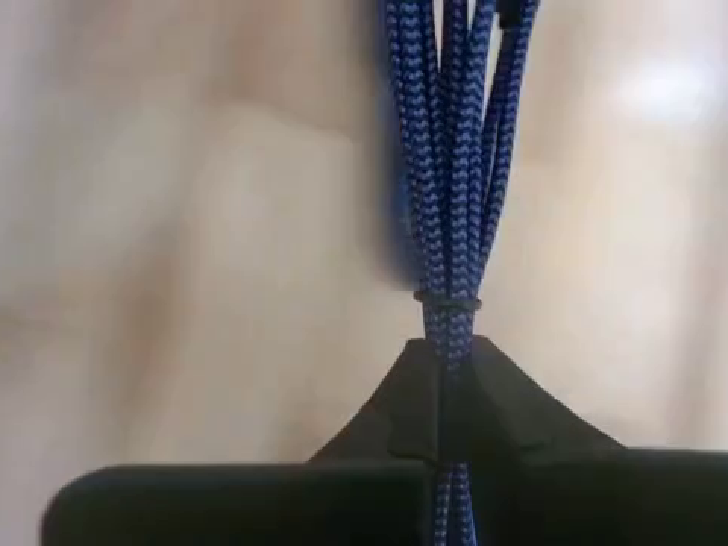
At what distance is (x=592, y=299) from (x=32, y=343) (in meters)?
0.211

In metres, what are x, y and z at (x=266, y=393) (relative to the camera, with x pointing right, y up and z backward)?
(-0.032, -0.040, -0.167)

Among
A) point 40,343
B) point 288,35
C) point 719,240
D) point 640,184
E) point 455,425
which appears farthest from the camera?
point 719,240

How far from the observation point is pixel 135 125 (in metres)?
0.152

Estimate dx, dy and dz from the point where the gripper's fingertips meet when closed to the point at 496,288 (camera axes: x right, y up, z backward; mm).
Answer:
(37, 13, -91)

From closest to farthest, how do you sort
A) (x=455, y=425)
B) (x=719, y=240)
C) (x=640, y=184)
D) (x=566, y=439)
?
(x=566, y=439), (x=455, y=425), (x=640, y=184), (x=719, y=240)

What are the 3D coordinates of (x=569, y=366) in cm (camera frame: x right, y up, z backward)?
(9.2, -4.2, -21.3)

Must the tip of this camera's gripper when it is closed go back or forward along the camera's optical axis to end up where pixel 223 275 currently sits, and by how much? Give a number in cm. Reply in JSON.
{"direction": "forward", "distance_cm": 5.3}

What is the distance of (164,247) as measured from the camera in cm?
15.5

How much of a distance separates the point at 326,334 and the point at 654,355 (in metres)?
0.168

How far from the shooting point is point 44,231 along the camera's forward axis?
14.4 cm

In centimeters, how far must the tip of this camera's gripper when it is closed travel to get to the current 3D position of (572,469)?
5.7

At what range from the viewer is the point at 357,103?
176mm

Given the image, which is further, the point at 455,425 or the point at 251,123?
the point at 251,123

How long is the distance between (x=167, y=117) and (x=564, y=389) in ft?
0.619

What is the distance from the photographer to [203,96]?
158mm

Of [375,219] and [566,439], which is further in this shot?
[375,219]

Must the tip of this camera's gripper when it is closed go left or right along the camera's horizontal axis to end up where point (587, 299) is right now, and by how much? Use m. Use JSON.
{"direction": "right", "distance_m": 0.084}

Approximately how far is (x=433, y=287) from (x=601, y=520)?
6.4cm

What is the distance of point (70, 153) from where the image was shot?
0.146 meters

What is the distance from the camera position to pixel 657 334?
0.762 ft

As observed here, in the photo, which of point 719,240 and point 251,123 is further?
point 719,240

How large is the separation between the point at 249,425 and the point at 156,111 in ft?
0.339

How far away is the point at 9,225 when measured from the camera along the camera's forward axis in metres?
0.141

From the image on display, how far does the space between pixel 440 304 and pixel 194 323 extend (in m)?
0.091

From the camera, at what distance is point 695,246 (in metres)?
0.240

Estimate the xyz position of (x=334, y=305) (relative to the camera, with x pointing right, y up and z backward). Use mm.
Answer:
(-10, -12, -175)
